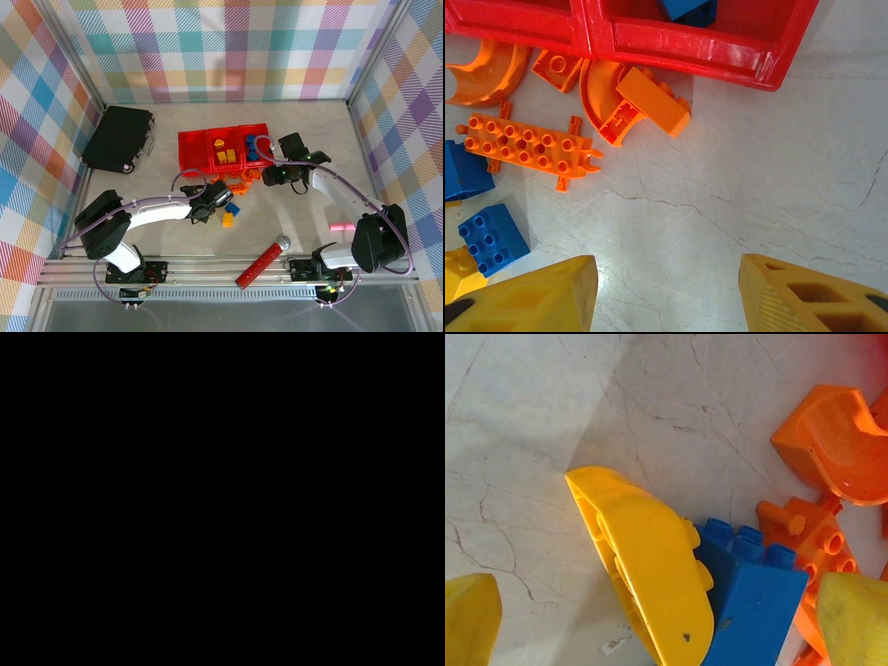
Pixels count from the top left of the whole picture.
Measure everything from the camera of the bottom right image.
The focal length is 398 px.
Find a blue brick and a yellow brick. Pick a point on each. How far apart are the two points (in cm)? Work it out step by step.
Blue brick: pixel (751, 595), depth: about 12.0 cm
Yellow brick: pixel (639, 565), depth: about 9.8 cm
Gap in the image plane: about 3.7 cm
Depth gap = 12.0 - 9.8 = 2.2 cm
Total distance = sqrt(gap in the image plane^2 + depth gap^2) = sqrt(3.7^2 + 2.2^2) = 4.3 cm
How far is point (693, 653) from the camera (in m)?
0.11
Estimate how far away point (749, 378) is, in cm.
14.1
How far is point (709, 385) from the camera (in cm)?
13.4
